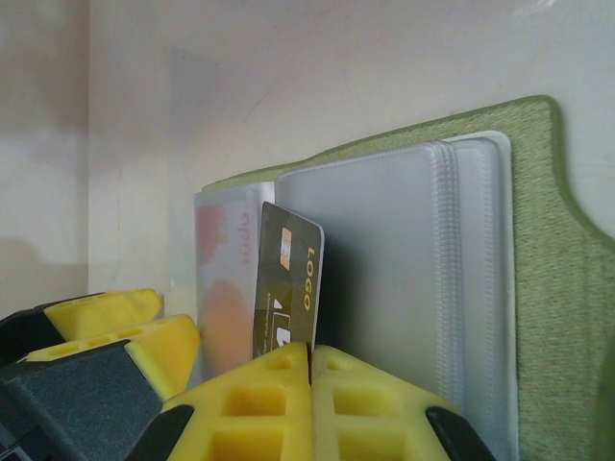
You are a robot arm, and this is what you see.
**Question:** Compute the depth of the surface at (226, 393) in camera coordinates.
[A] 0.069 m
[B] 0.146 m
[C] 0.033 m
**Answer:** A

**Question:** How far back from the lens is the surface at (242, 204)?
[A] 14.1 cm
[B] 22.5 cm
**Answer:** A

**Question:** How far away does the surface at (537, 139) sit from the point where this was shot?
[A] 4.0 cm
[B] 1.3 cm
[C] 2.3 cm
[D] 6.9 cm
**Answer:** D

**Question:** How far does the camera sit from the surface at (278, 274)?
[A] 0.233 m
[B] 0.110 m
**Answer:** B

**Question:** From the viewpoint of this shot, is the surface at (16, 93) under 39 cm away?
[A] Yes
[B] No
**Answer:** B

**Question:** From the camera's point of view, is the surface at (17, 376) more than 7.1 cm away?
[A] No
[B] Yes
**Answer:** B

